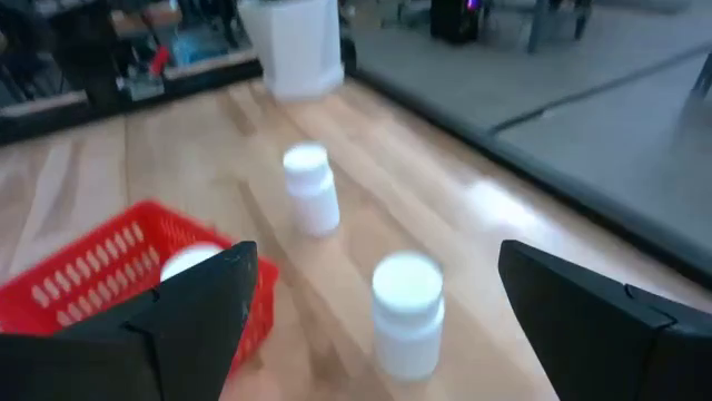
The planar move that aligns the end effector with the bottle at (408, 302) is 0.6 in to the right and 2.0 in down.
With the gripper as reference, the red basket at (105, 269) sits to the left.
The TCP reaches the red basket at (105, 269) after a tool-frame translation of 7.7 in to the left, 3.4 in down and 5.4 in forward.
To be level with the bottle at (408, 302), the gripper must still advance 2.0 in.
